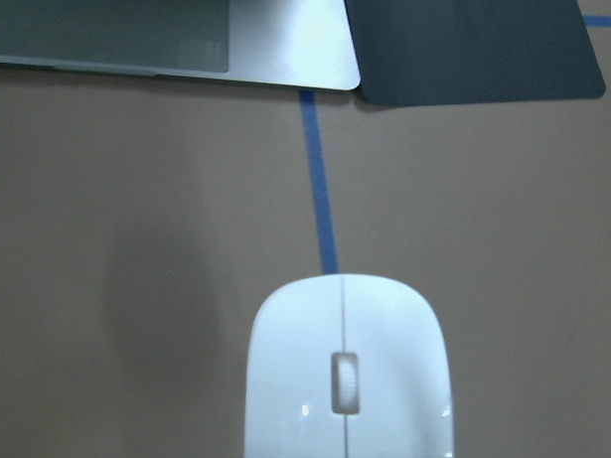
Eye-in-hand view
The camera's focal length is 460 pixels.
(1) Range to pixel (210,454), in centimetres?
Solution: It's 23.1cm away.
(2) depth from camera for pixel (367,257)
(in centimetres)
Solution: That's 27.5cm.
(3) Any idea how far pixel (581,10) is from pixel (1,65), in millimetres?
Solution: I get 414mm.
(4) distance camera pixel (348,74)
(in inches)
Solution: It's roughly 11.7in from the lens.
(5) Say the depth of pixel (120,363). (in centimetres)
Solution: 23.1cm from the camera.
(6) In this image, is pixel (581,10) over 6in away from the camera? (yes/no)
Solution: Yes
